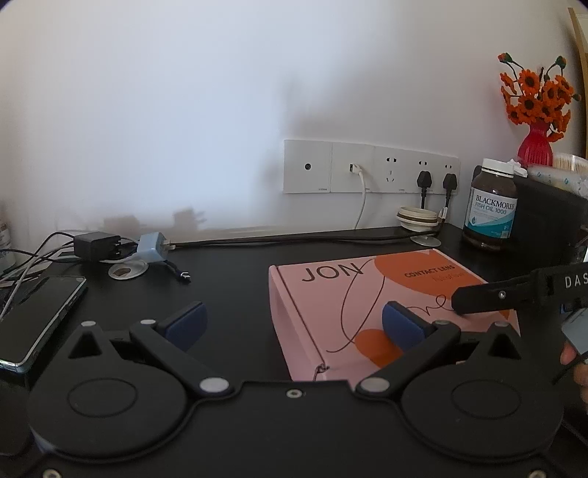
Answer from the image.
Depth reading at the surface at [265, 254]?
A) 25 in
B) 15 in
C) 9 in
B
Could you check if the surface at [262, 299] is closer to the camera than 20 in?
A) Yes
B) No
A
Does the surface at [450, 202] appear closer to the camera than the surface at [168, 181] in this picture?
A) No
B) Yes
A
how far away is the surface at [424, 317] from the camera in this shot
A) 27 in
B) 16 in
C) 6 in
D) 10 in
C
Camera-to-surface at [392, 294] range?
A) 7 in
B) 11 in
A
What's the depth to the surface at [162, 187]?
A) 30 in
B) 16 in
B
What's the distance between the surface at [450, 202] and the surface at [265, 254]?
A) 34 in
B) 63 in
C) 18 in
C
